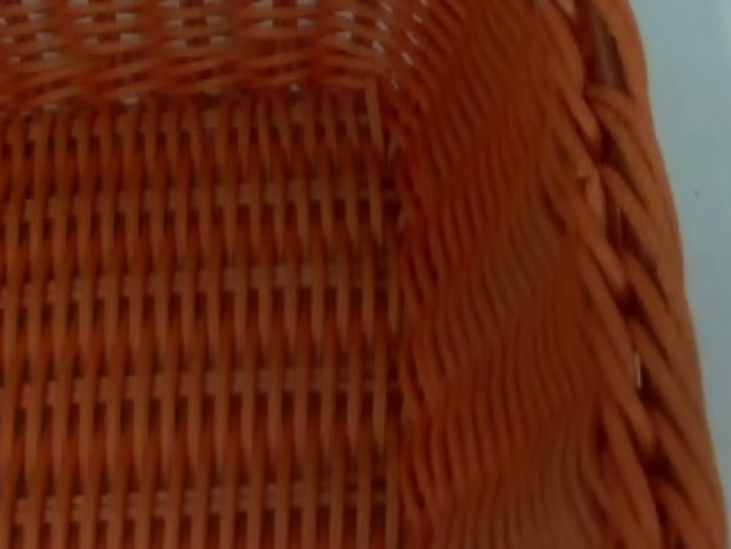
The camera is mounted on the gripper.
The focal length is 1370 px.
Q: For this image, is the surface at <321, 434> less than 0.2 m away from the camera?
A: No.
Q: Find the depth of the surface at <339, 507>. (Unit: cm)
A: About 29.4 cm.
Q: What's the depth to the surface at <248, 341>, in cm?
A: About 31.5 cm.
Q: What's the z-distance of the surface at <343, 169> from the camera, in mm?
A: About 337 mm.
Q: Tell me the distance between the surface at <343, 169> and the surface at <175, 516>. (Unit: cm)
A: About 9.5 cm.
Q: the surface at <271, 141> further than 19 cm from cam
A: Yes.
